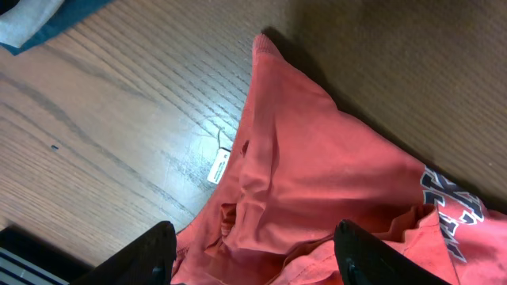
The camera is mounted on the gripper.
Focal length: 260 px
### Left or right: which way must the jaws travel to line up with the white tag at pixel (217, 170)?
left

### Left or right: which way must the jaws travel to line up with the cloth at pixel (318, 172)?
right

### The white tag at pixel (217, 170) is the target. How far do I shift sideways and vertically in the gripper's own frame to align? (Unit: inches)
left: 1.2 inches / down: 1.6 inches

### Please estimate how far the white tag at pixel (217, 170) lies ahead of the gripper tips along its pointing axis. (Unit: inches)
around 4.3 inches

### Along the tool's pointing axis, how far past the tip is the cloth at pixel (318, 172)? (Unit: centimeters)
around 8.1 centimeters

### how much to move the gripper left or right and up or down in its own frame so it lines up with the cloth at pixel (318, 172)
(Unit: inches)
right: 1.7 inches / down: 1.0 inches

